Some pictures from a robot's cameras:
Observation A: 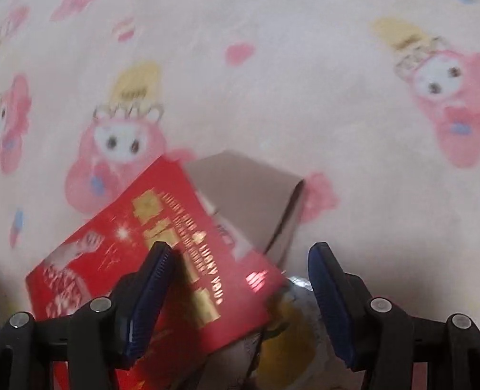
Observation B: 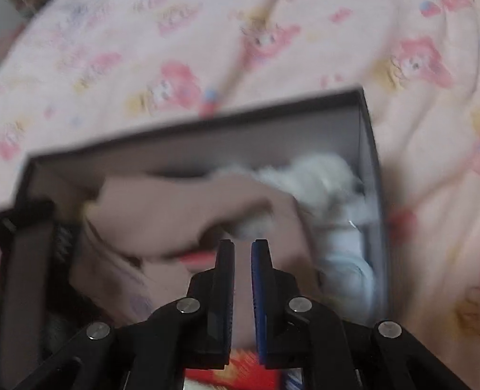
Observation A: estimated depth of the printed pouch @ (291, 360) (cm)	11.5
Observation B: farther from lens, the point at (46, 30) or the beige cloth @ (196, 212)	point at (46, 30)
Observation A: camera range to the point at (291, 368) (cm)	11.4
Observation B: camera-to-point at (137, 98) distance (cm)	34.7
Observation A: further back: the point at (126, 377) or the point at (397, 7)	point at (397, 7)
